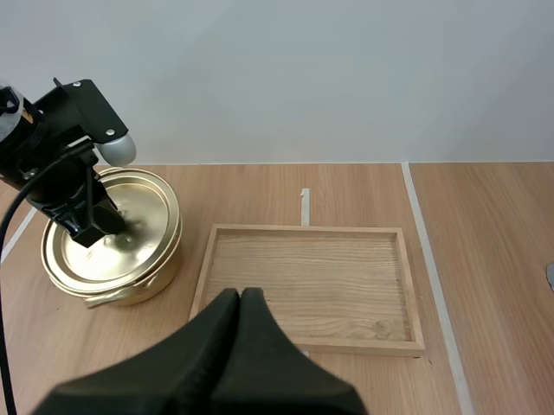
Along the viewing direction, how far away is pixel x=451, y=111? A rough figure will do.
~19in
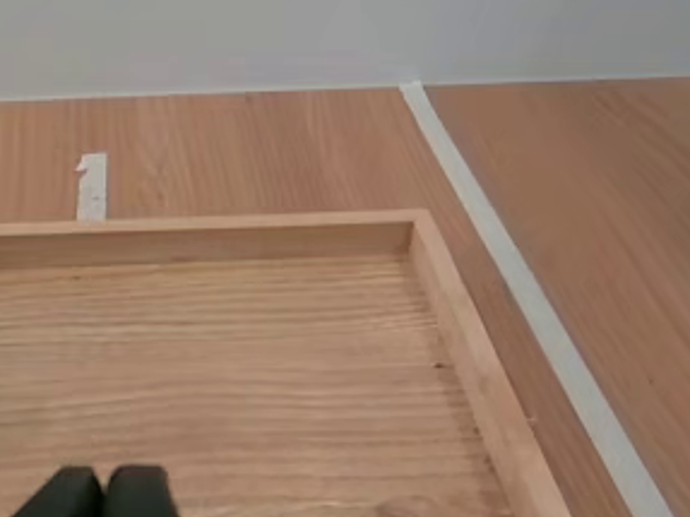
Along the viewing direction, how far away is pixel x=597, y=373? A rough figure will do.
~13in
